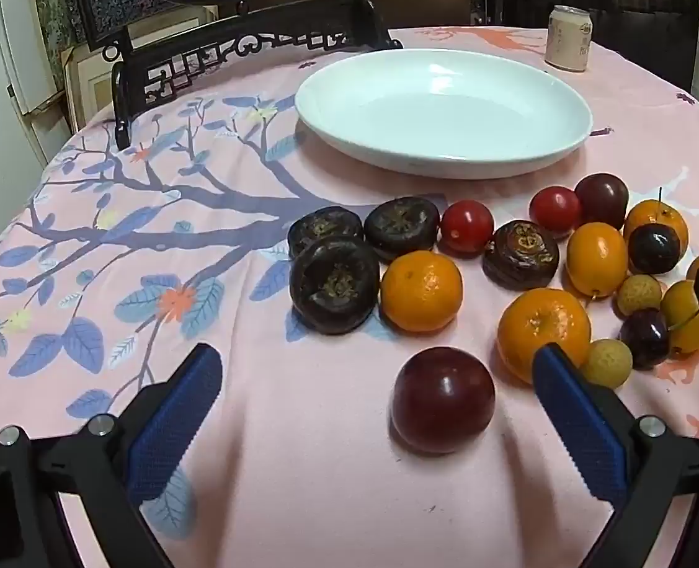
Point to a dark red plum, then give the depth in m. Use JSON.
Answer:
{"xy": [443, 399], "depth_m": 0.121}

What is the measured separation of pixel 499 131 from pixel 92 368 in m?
0.340

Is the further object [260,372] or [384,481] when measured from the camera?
[260,372]

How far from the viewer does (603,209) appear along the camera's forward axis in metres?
0.185

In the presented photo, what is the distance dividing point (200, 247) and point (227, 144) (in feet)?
0.451

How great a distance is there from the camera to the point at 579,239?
170 mm

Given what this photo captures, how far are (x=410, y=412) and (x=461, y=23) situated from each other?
1270mm

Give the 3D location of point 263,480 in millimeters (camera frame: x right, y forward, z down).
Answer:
(-35, 137, 80)

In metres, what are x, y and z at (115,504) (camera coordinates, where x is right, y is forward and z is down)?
(-0.042, 0.050, 0.041)

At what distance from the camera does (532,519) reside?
112 mm

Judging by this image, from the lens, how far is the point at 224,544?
0.119 m

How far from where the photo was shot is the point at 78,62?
93.3cm

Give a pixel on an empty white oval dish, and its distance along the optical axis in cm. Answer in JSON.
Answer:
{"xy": [437, 116], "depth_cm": 30.7}

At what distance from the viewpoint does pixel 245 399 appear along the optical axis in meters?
0.162

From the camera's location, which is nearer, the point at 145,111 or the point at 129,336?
the point at 129,336

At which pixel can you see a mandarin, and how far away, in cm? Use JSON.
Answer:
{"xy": [546, 333], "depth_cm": 13.2}

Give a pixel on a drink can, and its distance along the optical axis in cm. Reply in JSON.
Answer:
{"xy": [567, 39], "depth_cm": 37.2}

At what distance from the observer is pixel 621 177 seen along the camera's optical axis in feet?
0.782

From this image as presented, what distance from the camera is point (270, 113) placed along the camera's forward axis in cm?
34.6

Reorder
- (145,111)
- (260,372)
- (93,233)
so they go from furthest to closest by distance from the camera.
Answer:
(145,111) → (93,233) → (260,372)

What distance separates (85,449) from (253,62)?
1.848 feet
